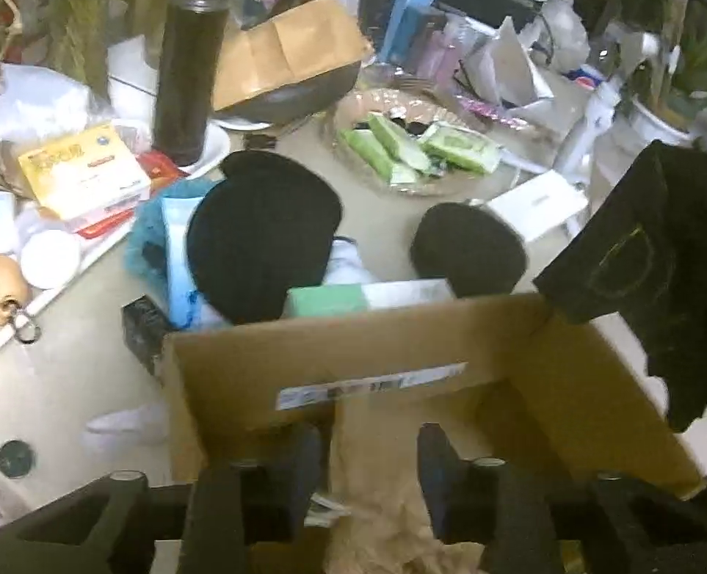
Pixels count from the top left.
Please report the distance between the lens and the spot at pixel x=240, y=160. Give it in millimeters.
It's roughly 419 mm from the lens.
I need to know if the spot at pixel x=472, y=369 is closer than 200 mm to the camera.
no
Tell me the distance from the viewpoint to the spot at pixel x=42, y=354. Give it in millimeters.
I'd estimate 385 mm.
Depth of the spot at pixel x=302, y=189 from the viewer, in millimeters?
405 mm.
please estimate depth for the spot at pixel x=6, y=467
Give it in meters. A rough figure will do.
It's 0.32 m away.
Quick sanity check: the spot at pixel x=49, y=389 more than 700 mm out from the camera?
no
